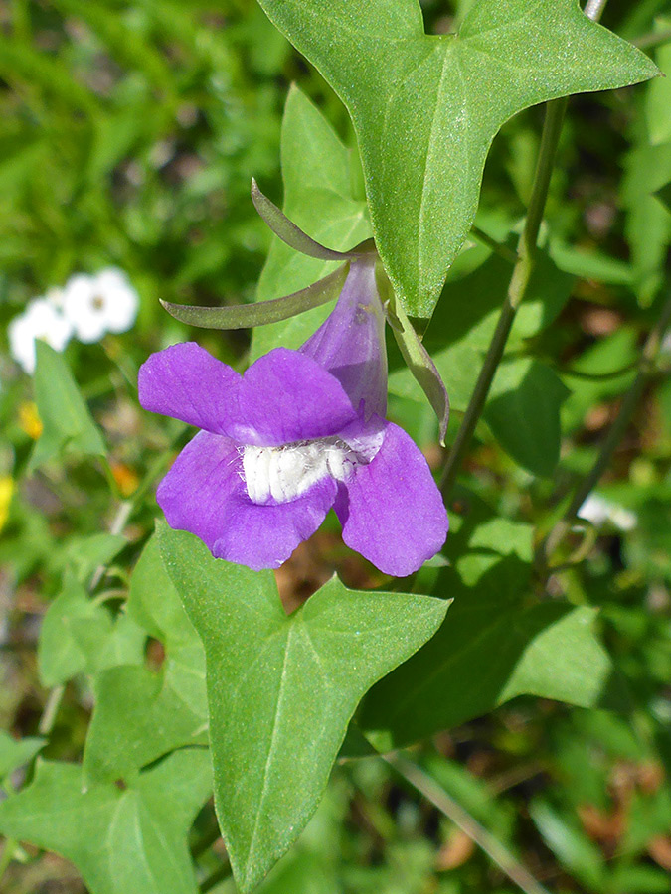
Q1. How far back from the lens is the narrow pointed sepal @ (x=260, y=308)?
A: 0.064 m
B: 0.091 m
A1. B

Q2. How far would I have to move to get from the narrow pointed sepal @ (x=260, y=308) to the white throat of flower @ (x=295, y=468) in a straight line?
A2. 0.012 m

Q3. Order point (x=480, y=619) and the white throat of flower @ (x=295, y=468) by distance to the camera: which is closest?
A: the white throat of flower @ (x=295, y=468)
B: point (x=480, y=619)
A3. A

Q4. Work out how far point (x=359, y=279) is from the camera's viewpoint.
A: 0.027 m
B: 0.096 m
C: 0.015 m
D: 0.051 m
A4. B

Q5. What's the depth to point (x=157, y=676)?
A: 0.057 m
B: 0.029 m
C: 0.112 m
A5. C

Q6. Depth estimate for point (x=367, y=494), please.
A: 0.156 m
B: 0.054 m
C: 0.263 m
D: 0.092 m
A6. D

